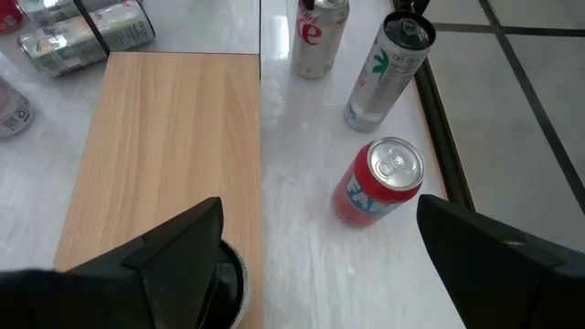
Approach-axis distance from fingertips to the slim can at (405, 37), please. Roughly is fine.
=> 0.23 m
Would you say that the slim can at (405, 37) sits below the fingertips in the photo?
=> no
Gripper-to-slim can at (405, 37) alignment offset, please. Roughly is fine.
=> right: 0.10 m, up: 0.07 m
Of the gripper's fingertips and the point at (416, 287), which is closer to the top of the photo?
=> the gripper's fingertips
